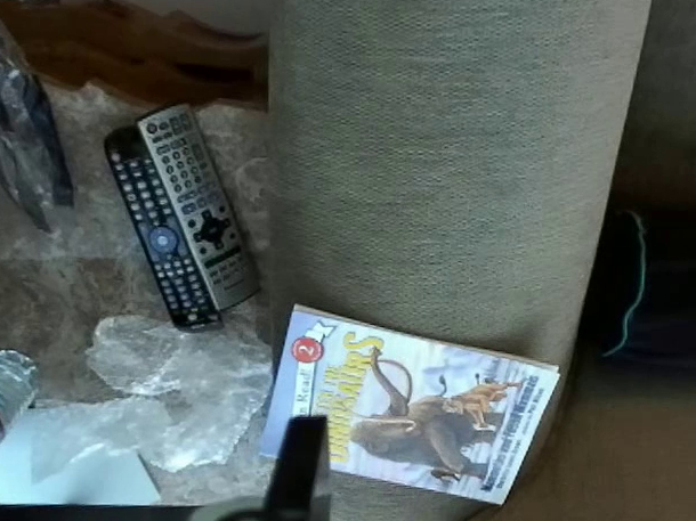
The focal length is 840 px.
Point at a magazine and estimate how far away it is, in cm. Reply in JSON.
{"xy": [434, 405], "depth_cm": 73.6}
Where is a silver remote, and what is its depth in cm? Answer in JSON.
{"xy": [170, 131], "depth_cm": 72.9}
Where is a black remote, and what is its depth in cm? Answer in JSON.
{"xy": [135, 173], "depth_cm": 74.1}
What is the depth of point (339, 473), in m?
0.790
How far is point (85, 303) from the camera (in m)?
0.867
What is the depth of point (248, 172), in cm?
76.7
